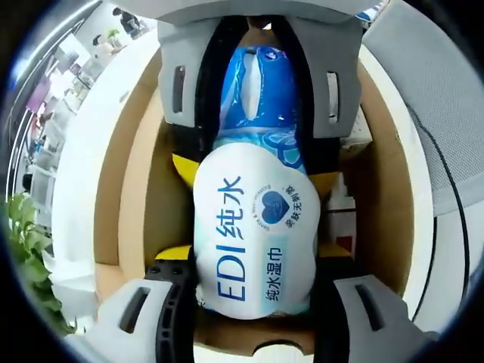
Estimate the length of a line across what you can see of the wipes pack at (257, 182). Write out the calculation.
Real size ≈ 7.0 cm
Opposite edges: (194, 183), (310, 182)
Size in the image = √((310 − 194)² + (183 − 182)²) = 116 px
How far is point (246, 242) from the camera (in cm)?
7.8
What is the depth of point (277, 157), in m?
0.092
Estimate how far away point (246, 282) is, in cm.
7.1
